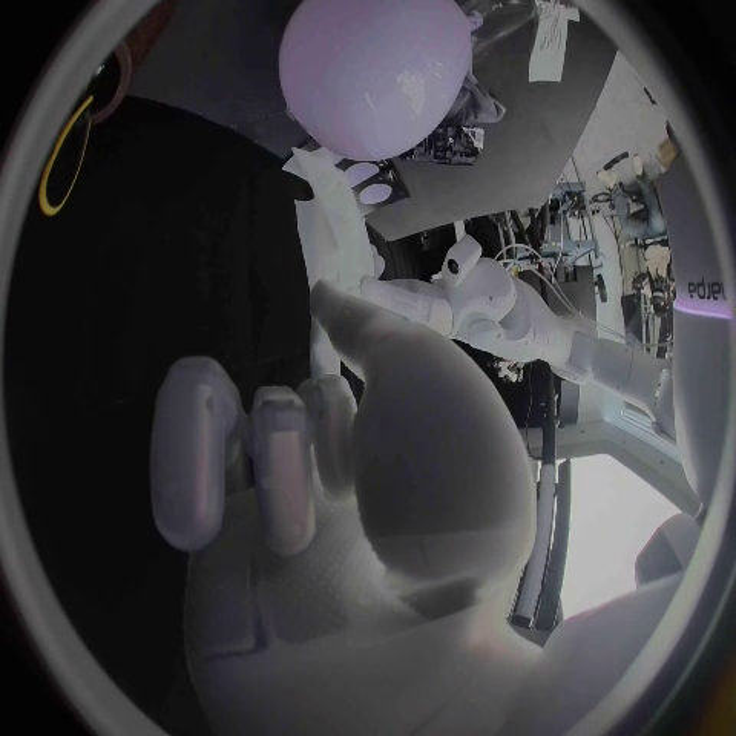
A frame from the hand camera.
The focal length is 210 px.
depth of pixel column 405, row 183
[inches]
16.4 inches
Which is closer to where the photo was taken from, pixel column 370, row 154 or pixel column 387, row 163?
pixel column 370, row 154
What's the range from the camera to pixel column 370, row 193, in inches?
17.1 inches
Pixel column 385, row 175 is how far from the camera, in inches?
14.9 inches
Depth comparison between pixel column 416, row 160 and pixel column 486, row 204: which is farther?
pixel column 486, row 204
